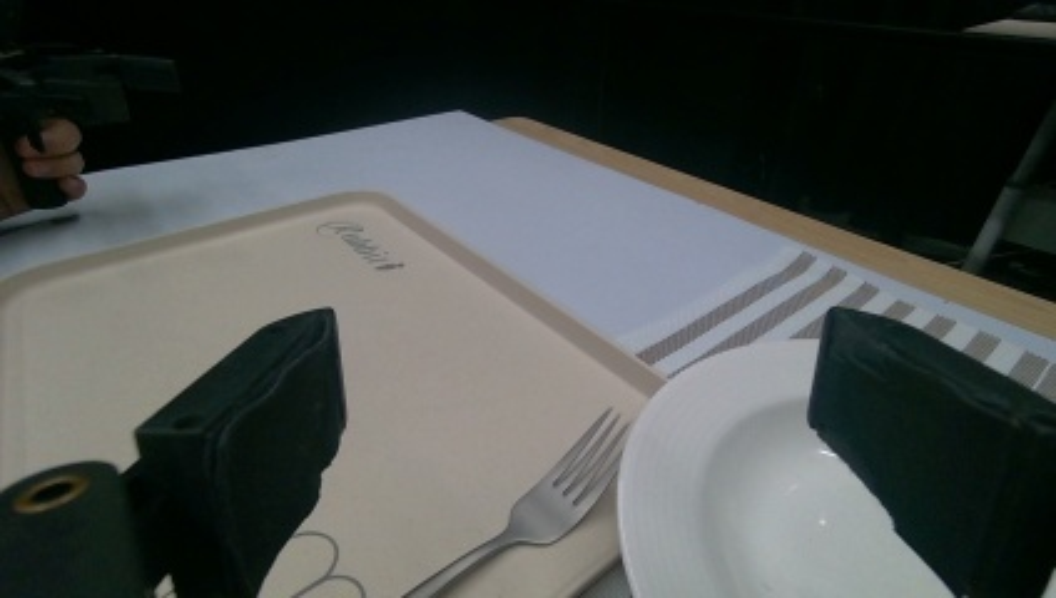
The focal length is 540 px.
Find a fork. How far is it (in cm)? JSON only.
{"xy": [559, 502], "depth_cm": 21.7}
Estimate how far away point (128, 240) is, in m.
0.41
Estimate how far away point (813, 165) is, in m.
1.52
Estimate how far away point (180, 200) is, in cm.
47.6
